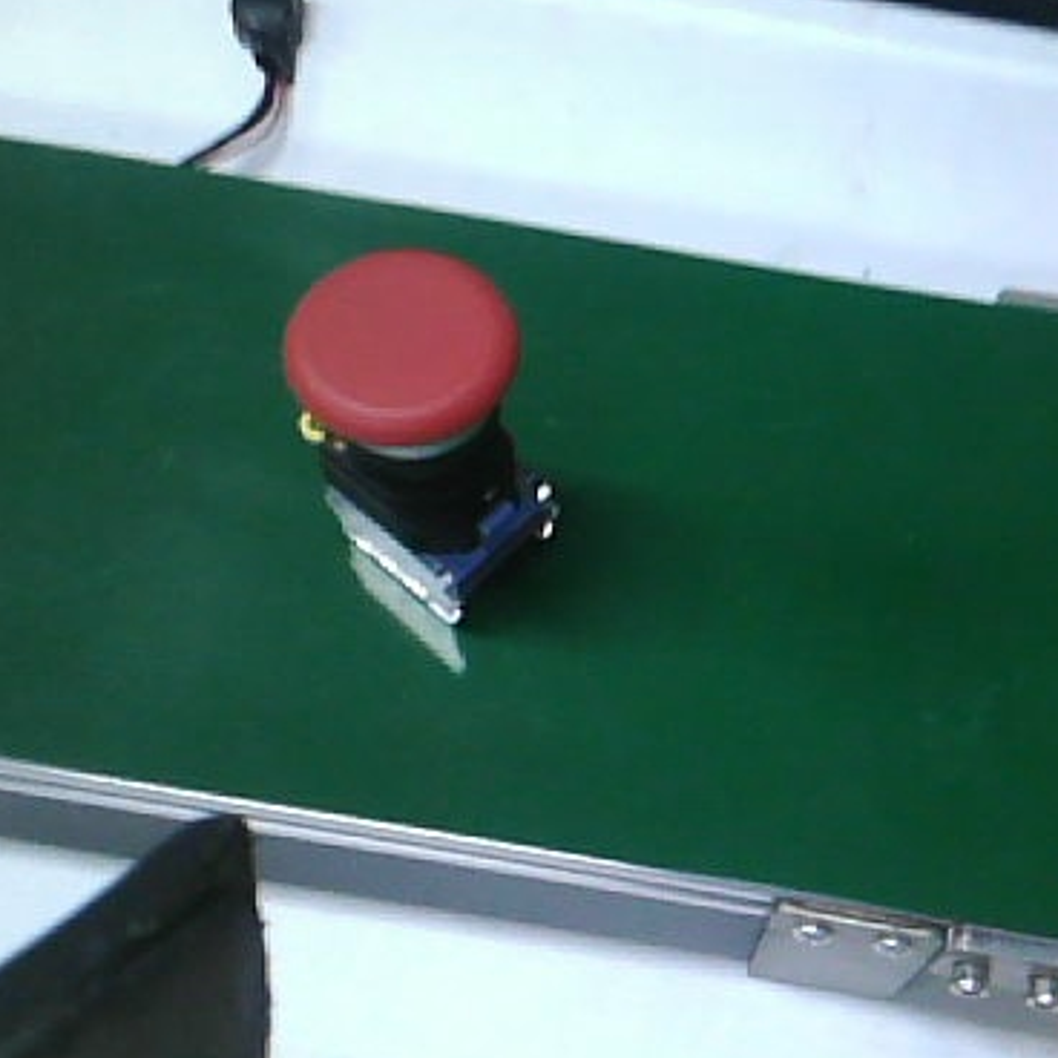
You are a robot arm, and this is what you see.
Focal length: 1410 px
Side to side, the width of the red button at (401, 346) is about 36 millimetres.
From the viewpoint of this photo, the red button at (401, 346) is 226 millimetres away.
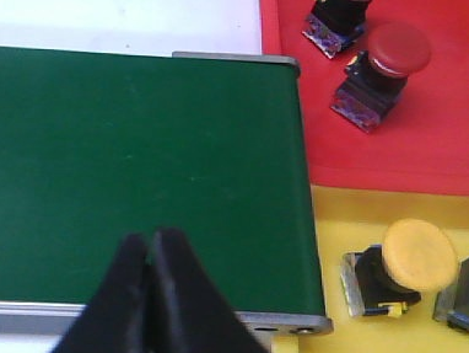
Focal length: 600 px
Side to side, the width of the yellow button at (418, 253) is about 37 millimetres.
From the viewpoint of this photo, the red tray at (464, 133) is 431 millimetres away.
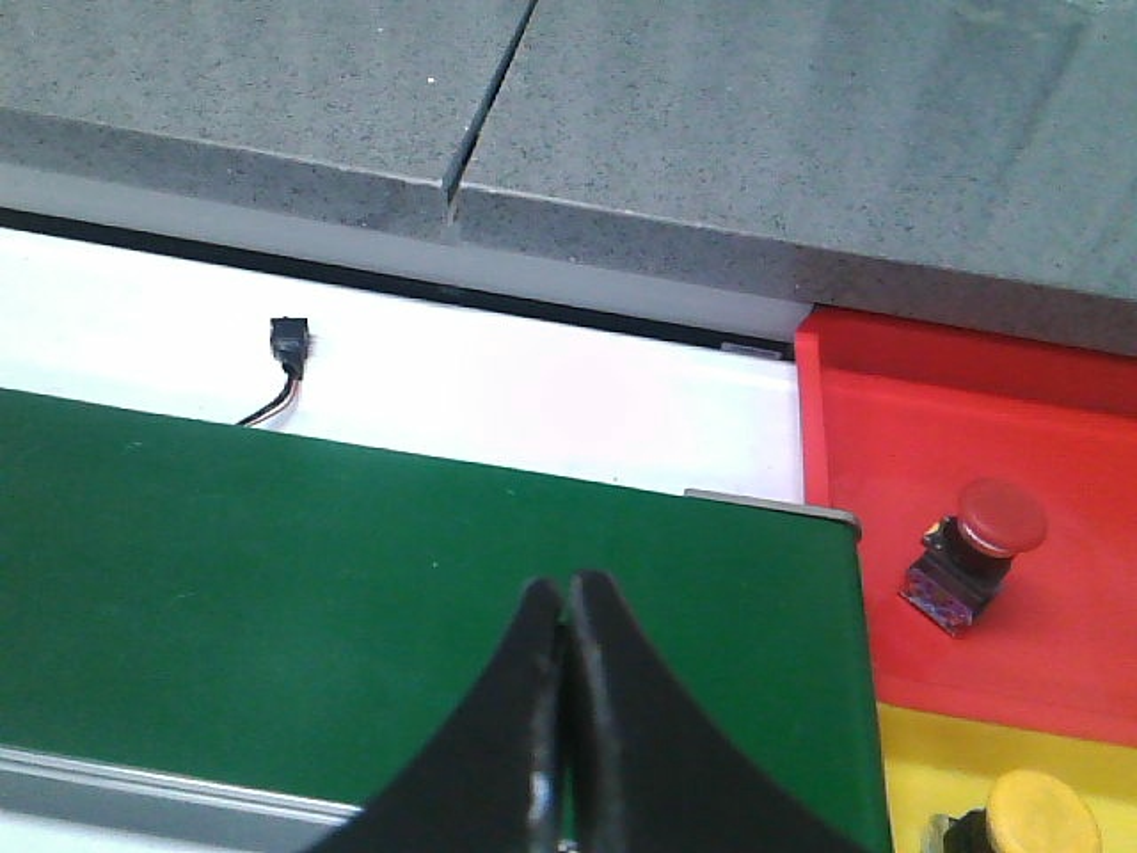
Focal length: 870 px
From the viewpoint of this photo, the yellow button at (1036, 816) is 299 millimetres away.
